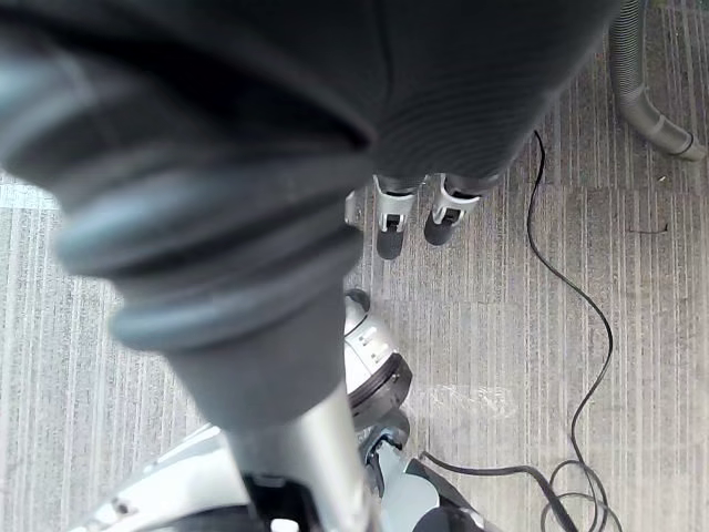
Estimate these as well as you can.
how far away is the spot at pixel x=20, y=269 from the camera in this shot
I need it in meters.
roughly 0.563 meters
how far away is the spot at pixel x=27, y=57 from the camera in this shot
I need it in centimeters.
roughly 3.7 centimeters
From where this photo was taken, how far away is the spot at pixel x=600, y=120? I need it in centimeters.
roughly 63.6 centimeters
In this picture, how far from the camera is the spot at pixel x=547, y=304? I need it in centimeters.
roughly 65.7 centimeters
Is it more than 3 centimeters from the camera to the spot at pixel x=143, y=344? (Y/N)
Y
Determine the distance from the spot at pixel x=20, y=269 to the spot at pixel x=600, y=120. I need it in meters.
roughly 1.088 meters
